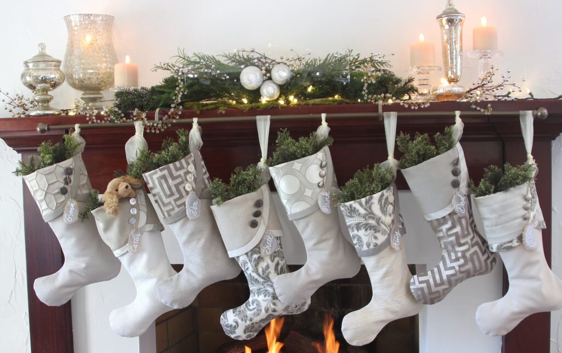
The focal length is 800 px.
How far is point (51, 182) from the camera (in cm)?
266.1
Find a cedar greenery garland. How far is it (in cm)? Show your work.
Pixel: (301, 85)
Endpoints: (117, 92), (411, 78)
Apparent size = √((411 − 117)² + (92 − 78)²) = 294 px
Actual size ≈ 99.1 cm
Depth = focal length × actual size ÷ apparent size = 800 × 99.1 ÷ 294 = 269.7 cm
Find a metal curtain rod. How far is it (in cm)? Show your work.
Pixel: (304, 115)
Endpoints: (37, 127), (544, 112)
Apparent size = √((544 − 37)² + (127 − 112)²) = 507 px
Actual size ≈ 161.4 cm
Depth = focal length × actual size ÷ apparent size = 800 × 161.4 ÷ 507 = 254.7 cm
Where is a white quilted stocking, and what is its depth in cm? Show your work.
Pixel: (313, 227)
Endpoints: (307, 157), (318, 288)
Apparent size = √((318 − 307)² + (288 − 157)²) = 131 px
Actual size ≈ 41.9 cm
Depth = focal length × actual size ÷ apparent size = 800 × 41.9 ÷ 131 = 255.9 cm
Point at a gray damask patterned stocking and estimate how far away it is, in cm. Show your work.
Pixel: (254, 260)
Endpoints: (249, 193), (254, 335)
Apparent size = √((254 − 249)² + (335 − 193)²) = 142 px
Actual size ≈ 46.2 cm
Depth = focal length × actual size ÷ apparent size = 800 × 46.2 ÷ 142 = 260.3 cm
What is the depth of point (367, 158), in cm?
273.5
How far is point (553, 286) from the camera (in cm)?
246.2
